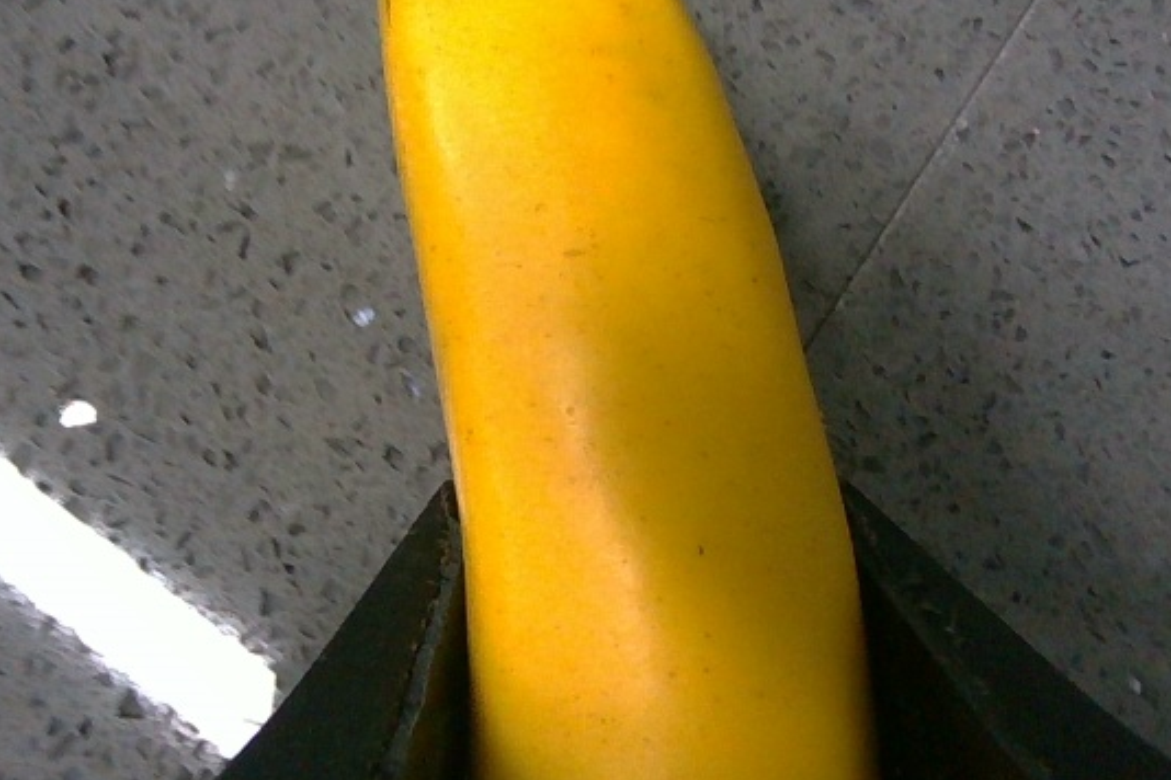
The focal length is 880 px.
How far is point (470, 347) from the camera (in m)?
0.08
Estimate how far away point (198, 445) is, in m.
0.11
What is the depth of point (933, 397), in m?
0.12
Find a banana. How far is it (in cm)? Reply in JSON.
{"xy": [663, 610], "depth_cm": 6.8}
